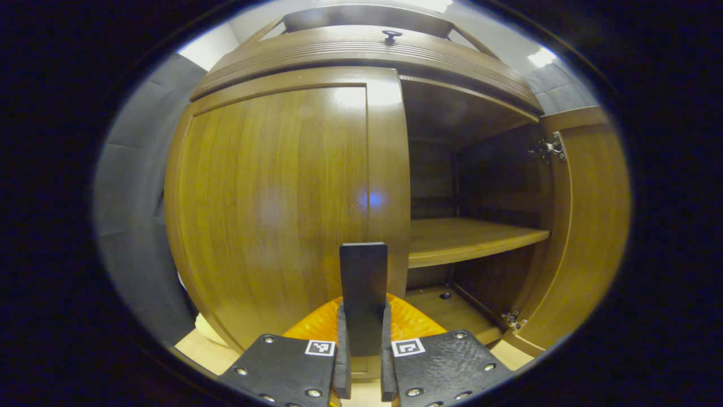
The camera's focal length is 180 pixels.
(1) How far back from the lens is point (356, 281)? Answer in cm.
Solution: 10.5 centimetres
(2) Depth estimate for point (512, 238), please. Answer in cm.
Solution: 18.8 centimetres
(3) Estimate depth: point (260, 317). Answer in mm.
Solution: 139 millimetres
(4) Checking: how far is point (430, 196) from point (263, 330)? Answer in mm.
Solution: 503 millimetres
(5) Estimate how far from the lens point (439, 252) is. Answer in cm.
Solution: 18.0 centimetres
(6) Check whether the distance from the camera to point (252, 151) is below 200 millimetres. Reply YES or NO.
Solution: YES
